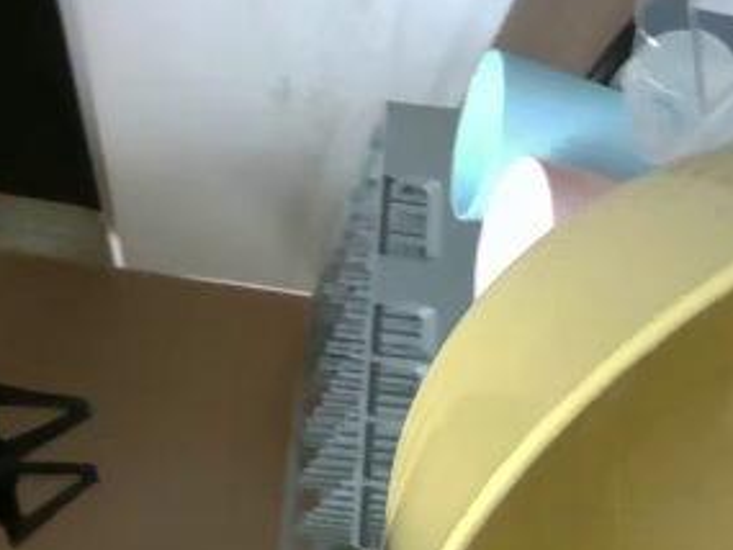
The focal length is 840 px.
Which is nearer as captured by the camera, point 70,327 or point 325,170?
point 325,170

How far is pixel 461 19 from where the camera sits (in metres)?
0.722

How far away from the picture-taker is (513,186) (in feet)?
1.031

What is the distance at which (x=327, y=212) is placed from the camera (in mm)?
1038

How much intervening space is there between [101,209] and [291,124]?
34.0cm

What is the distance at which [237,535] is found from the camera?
106.3cm

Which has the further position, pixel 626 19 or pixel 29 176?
pixel 29 176

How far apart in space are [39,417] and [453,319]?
0.983 feet

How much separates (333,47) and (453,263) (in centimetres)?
30.6

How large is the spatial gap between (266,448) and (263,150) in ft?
1.345

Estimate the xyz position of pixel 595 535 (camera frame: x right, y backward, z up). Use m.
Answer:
(0.038, -0.137, -0.043)

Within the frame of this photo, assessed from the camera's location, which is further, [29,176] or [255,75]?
[29,176]

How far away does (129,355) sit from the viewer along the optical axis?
1.146 m

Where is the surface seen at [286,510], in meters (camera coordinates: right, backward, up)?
(-0.101, -1.059, -0.299)

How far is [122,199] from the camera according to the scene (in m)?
1.074

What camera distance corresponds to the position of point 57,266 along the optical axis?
3.890 feet

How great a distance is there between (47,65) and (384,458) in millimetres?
595

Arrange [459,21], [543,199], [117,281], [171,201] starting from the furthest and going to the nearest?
[117,281]
[171,201]
[459,21]
[543,199]

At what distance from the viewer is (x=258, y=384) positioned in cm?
115.1

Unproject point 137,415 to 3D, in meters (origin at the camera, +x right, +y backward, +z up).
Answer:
(-0.304, -1.114, -0.187)

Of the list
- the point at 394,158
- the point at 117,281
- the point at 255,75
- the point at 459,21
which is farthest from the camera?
the point at 117,281

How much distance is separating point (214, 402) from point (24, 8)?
55.3 centimetres

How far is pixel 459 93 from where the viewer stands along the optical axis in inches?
32.11
